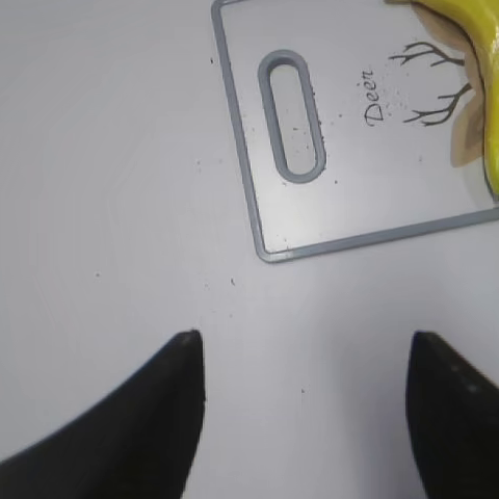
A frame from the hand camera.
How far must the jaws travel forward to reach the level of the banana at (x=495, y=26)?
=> 0.295 m
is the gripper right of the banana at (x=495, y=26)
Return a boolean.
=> false
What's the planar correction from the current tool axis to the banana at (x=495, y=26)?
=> right by 0.138 m / up by 0.081 m
